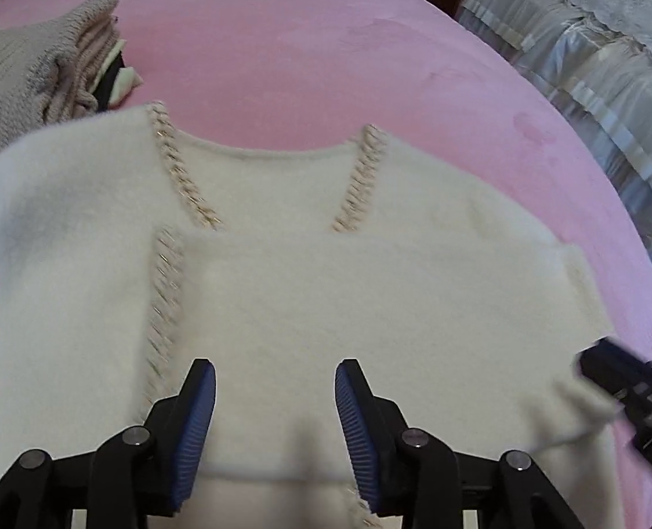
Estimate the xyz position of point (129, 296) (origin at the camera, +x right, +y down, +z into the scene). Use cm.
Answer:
(-9.6, 1.6, 15.5)

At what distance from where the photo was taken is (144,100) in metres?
0.27

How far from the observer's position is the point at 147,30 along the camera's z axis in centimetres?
38.0

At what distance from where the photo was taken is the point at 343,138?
295mm

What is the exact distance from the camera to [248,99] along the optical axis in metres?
0.30

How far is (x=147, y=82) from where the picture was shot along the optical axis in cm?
28.8

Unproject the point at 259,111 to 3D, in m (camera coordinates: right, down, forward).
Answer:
(-0.055, -0.136, 0.292)

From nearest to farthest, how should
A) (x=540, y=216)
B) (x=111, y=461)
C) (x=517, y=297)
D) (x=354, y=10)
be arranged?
(x=111, y=461) < (x=517, y=297) < (x=540, y=216) < (x=354, y=10)

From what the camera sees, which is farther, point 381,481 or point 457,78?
point 457,78

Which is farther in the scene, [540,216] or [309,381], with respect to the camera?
[540,216]

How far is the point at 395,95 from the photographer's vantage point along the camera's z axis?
38.4cm

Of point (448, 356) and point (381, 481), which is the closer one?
point (381, 481)

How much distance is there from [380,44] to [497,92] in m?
0.23

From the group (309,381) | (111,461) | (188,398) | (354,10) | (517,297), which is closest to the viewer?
(111,461)

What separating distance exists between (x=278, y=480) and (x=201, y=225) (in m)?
0.14

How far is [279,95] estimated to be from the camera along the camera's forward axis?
317 millimetres

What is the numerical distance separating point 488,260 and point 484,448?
12.8 cm

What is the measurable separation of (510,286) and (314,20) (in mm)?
552

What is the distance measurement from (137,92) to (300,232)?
0.23m

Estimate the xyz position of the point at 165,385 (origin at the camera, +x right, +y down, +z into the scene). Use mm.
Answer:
(-69, 53, 138)

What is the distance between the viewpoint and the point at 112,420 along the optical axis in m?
0.12

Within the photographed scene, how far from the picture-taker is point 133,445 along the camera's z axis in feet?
0.21

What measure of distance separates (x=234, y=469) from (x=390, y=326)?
107 mm
